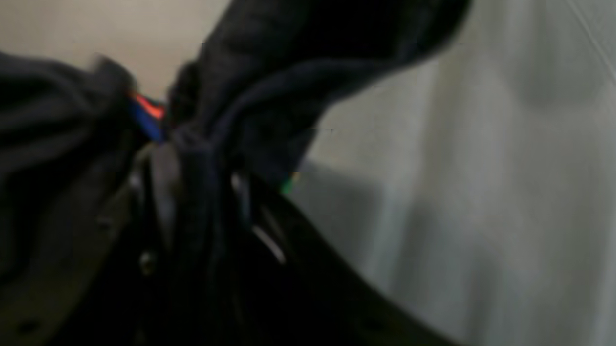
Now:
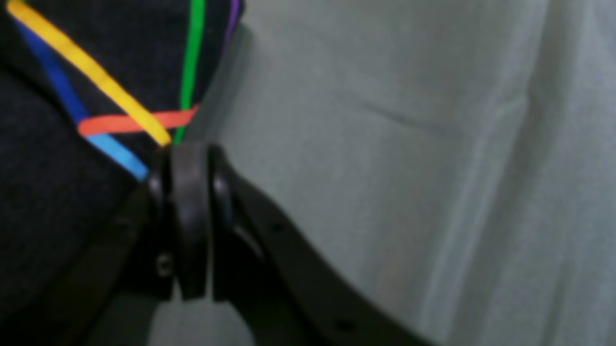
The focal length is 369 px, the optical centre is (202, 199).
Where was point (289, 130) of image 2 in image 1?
hidden
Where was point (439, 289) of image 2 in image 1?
hidden
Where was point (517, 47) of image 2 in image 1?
[411, 100]
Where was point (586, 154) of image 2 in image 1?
[485, 187]
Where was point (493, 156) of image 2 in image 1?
[398, 195]
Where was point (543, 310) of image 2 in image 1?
[460, 333]
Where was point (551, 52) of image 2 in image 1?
[444, 102]
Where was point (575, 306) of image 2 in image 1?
[491, 329]
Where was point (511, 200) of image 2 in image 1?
[418, 233]
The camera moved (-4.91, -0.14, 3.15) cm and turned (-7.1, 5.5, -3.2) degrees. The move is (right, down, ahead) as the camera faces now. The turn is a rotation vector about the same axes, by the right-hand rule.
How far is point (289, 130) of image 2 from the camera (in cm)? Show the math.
Same point in image 1: hidden, so can't triangulate
Depth by eye ≈ 17.0 cm
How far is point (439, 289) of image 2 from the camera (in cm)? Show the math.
Same point in image 1: hidden, so can't triangulate
Depth by eye ≈ 16.4 cm
